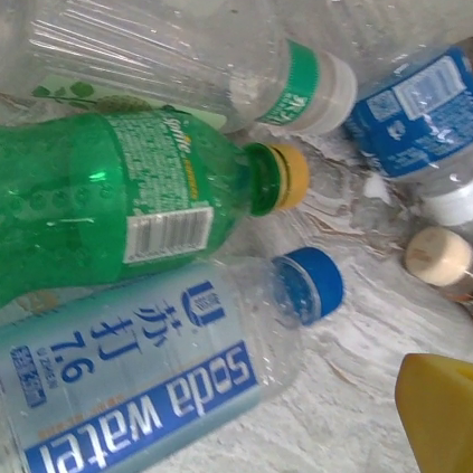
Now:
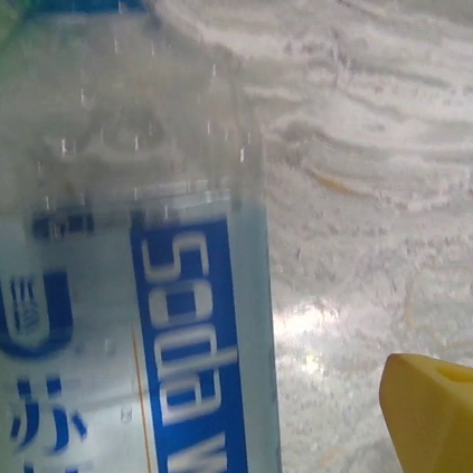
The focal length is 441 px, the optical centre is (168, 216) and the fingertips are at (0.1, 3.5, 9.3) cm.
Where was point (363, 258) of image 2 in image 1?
[348, 425]
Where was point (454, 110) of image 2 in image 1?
[403, 347]
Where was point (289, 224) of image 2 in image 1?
[313, 391]
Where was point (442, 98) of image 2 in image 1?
[398, 339]
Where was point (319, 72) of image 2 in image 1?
[342, 307]
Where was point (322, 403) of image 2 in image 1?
out of view
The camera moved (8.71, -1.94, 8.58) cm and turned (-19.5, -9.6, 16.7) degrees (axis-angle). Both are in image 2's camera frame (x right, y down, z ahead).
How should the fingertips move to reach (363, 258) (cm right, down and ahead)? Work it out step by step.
Match in image 1: (348, 425)
Lens distortion: small
With the camera's turn undone = (348, 425) rotated by (19.5, 9.6, -16.7) degrees = (456, 204)
Shift in x = 456 − 363 = 93 px
Pixels from centre = 456 − 168 = 288 px
Depth = (focal length × move right − pixels from centre × move ahead) / shift = (441 × 8.71 − 288 × 8.58) / 93 = (3841.11 − 2471.04) / 93 = 1370.07 / 93 = 14.7 cm
Right of the camera = (x − centre x) × depth / focal length = (363 − 168) × 14.7 / 441 = 6.5 cm
Down from the camera = (y − centre y) × depth / focal length = (258 − 216) × 14.7 / 441 = 1.4 cm
Offset = (right, down, depth) − fingertips = (6.5, 1.4, 14.7) − (0.1, 3.5, 9.3) = (6.4, -2.1, 5.4) cm
Between the fingers? no
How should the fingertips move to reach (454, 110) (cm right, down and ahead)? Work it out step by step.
Match in image 1: (403, 347)
Lens distortion: small
With the camera's turn undone = (403, 347) rotated by (19.5, 9.6, -16.7) degrees = (512, 110)
Shift in x = 512 − 454 = 58 px
Pixels from centre = 512 − 168 = 344 px
Depth = (focal length × move right − pixels from centre × move ahead) / shift = (441 × 8.71 − 344 × 8.58) / 58 = (3841.11 − 2951.52) / 58 = 889.59 / 58 = 15.3 cm
Right of the camera ≈ 10.1 cm
Down from the camera ≈ -3.7 cm
Offset = (right, down, depth) − fingertips = (10.1, -3.7, 15.3) − (0.1, 3.5, 9.3) = (10.0, -7.2, 6.0) cm
Between the fingers? no
